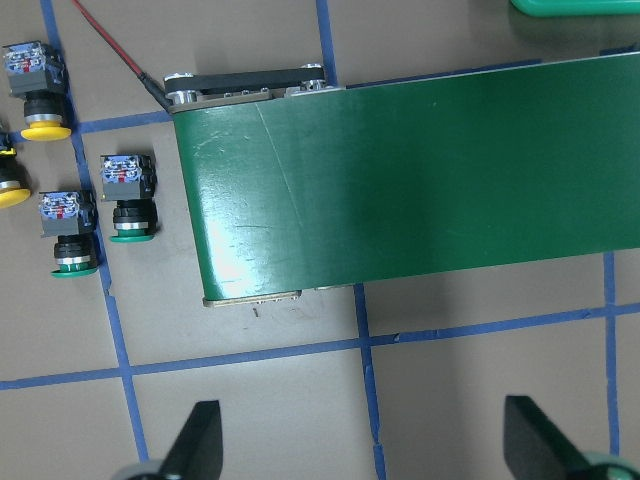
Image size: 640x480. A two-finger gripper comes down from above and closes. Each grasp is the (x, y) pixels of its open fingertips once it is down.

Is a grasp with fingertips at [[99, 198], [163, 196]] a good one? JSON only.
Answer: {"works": true}

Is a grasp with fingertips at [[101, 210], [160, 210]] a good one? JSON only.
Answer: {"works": true}

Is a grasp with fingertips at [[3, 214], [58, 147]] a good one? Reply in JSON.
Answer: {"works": false, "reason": "misses"}

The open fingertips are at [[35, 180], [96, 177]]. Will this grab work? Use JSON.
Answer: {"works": false, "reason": "slips"}

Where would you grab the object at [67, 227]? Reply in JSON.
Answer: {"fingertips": [[52, 253], [108, 235]]}

